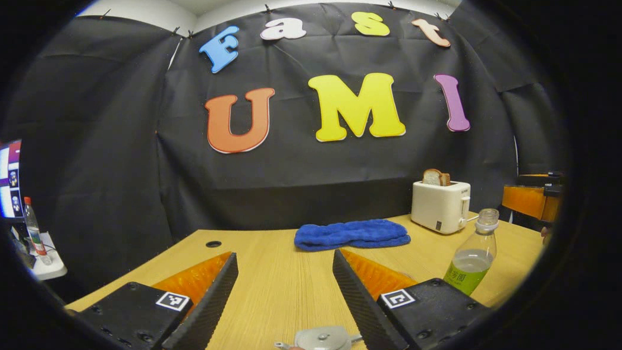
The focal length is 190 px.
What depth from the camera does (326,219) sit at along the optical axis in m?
0.652

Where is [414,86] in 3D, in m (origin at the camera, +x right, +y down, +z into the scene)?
(0.436, -0.401, 0.613)

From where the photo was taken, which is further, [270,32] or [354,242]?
[270,32]

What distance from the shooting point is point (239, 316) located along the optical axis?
20.8 cm

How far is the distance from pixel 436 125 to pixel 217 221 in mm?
970

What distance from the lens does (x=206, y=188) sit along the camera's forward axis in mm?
643

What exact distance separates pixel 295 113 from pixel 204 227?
0.630 m

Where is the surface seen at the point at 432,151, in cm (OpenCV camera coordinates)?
(46.9, -9.8, 61.5)

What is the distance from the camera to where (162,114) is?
62.3cm

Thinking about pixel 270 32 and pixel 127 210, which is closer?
pixel 127 210

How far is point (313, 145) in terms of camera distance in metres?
0.646

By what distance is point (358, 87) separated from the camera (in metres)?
0.637

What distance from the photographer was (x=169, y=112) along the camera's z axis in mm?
631

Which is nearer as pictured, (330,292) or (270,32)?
(330,292)

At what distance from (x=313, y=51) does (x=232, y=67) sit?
369mm

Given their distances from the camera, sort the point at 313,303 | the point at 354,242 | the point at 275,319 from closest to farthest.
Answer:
the point at 275,319 < the point at 313,303 < the point at 354,242

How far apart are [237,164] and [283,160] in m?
0.173

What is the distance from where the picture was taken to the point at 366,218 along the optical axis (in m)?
0.652

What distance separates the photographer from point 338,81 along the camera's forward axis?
25.24 inches

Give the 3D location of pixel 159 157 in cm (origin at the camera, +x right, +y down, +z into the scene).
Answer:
(-64.6, -8.8, 62.3)

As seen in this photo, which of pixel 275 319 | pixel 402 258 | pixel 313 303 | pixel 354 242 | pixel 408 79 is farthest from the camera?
pixel 408 79

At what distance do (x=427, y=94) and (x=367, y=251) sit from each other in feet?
2.282

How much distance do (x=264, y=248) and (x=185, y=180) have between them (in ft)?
1.529
